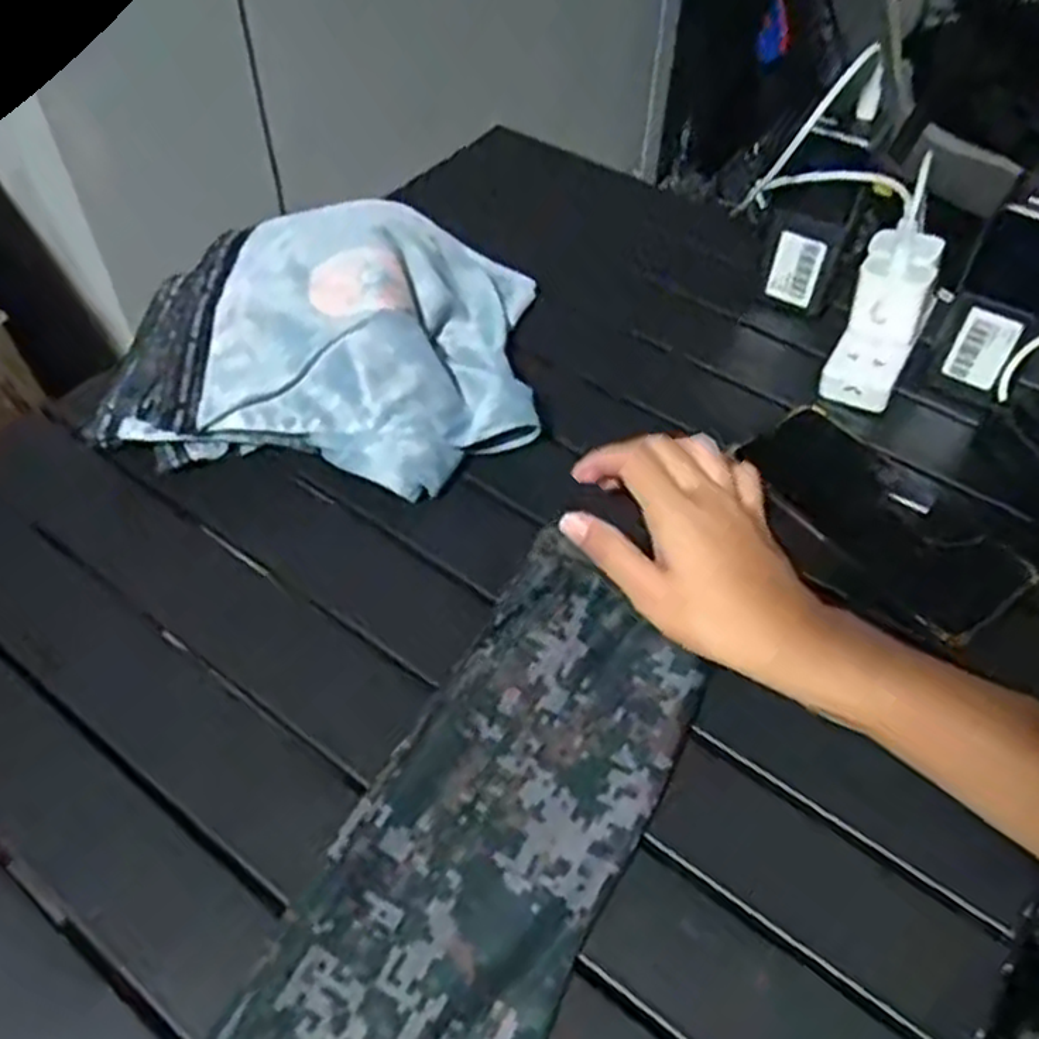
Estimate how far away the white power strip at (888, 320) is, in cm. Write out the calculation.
Edge pixels: (916, 231), (851, 408)
Actual size ≈ 11.9 cm
Size in pixels = √((916 − 851)² + (408 − 231)²) = 189 px
Focal length ≈ 900 px
Depth = focal length × actual size ÷ size in pixels = 900 × 11.9 ÷ 189 = 56.7 cm
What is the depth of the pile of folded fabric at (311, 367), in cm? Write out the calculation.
Edge pixels: (113, 378), (540, 433)
Actual size ≈ 26.9 cm
Size in pixels = √((540 − 113)² + (433 − 378)²) = 431 px
Depth = focal length × actual size ÷ size in pixels = 900 × 26.9 ÷ 431 = 56.2 cm
